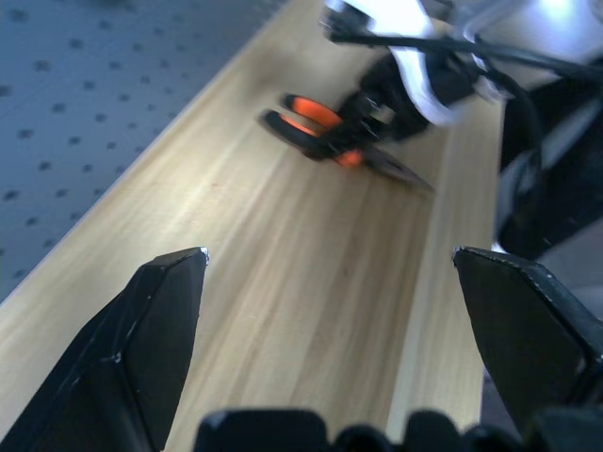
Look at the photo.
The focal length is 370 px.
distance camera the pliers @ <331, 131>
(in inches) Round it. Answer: Depth: 11 in.
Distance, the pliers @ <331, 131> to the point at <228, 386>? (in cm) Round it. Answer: Looks like 20 cm.
